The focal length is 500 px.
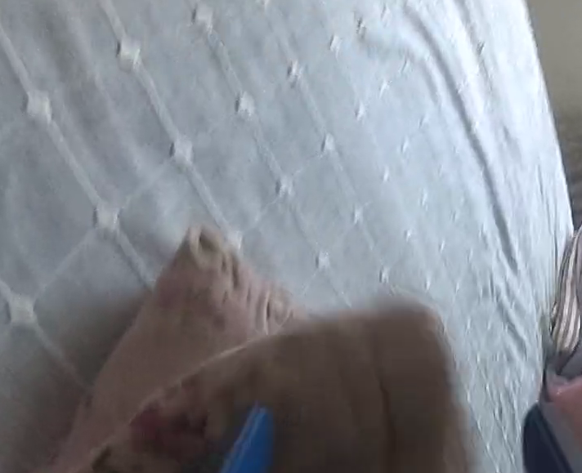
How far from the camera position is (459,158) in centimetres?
72.5

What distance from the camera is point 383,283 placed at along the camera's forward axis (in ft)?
1.74

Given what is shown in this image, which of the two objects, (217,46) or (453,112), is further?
(453,112)

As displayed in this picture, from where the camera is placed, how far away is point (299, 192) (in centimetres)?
42.8

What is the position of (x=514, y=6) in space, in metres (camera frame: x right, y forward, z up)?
(0.538, 1.110, 0.612)

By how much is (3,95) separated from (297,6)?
28.7 centimetres

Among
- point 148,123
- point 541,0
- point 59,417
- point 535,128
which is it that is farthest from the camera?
point 541,0

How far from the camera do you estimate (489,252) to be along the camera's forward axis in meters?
0.80

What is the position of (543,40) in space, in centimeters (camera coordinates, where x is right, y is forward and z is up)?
(117.1, 210.8, 100.1)

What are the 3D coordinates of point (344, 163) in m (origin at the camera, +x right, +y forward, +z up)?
(0.050, 0.483, 0.071)

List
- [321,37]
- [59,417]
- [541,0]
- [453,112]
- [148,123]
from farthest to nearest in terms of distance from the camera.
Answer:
[541,0] → [453,112] → [321,37] → [148,123] → [59,417]

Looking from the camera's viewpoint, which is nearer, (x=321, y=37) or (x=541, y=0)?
(x=321, y=37)

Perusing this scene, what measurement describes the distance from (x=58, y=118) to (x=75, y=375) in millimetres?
143

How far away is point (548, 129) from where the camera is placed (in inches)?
51.36

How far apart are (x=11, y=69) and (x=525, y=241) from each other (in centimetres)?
102.4

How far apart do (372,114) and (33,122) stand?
36.7 cm

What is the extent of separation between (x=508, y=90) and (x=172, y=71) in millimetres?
878

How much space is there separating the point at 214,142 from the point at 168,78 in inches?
2.33

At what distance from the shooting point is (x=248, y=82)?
38.8 cm

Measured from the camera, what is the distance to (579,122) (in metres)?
2.20

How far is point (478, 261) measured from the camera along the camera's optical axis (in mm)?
759

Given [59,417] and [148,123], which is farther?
[148,123]

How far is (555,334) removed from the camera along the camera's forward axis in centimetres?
111.1
